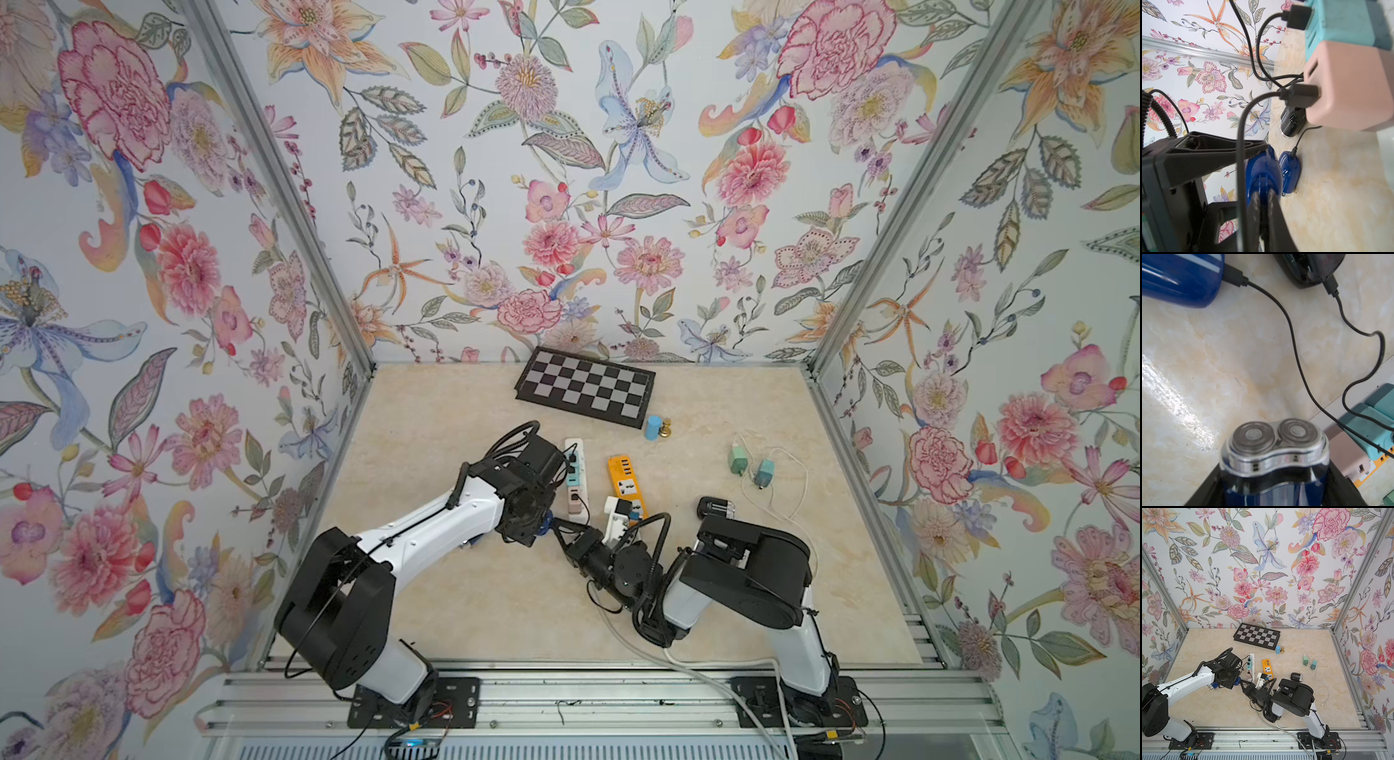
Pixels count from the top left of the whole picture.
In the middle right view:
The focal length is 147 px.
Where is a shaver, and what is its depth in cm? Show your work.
Location: (1274, 458)
Edge pixels: (1220, 466), (1328, 466)
Size in the image = 1328 - 1220 = 108 px
Real size: about 4.8 cm
Depth = focal length * real size / size in the image = 147 * 4.8 / 108 = 6.5 cm
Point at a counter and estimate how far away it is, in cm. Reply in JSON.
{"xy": [1160, 367], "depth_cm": 12.1}
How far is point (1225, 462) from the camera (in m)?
0.063
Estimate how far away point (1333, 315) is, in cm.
15.7
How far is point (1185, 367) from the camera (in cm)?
12.7
